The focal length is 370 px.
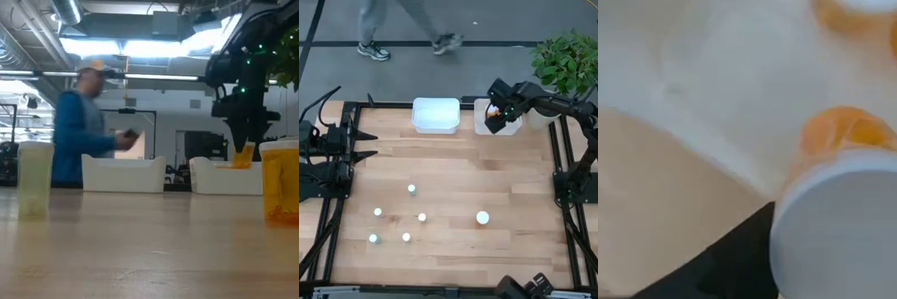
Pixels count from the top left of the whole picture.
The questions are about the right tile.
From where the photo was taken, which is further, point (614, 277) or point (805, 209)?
point (614, 277)

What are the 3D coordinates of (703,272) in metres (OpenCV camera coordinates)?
(-0.007, 0.022, 0.068)

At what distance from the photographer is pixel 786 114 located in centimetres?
19.7

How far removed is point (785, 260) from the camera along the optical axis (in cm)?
8.4

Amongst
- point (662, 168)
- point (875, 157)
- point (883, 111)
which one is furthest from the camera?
point (662, 168)

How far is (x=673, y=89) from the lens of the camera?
20.4 centimetres

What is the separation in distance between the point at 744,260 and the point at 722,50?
0.146m

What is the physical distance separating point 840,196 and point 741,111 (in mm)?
128

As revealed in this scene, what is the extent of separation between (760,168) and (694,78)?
58 mm

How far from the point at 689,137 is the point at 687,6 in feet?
0.219

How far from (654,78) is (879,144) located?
141mm

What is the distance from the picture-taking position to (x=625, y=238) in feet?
0.715

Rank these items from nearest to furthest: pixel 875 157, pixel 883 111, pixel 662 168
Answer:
1. pixel 875 157
2. pixel 883 111
3. pixel 662 168

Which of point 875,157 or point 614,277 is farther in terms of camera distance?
point 614,277

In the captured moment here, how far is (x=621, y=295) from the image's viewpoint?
0.730 ft

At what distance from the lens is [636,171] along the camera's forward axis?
21.2 centimetres

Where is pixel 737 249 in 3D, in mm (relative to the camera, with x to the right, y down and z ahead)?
(-2, 20, 76)

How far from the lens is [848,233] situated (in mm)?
80

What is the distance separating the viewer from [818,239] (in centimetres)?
8.2

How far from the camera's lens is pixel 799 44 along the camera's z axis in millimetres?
192

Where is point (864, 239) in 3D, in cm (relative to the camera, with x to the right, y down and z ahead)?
(2.7, 2.1, 8.0)

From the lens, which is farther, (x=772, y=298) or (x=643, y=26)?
(x=643, y=26)

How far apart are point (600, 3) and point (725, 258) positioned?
0.174 m
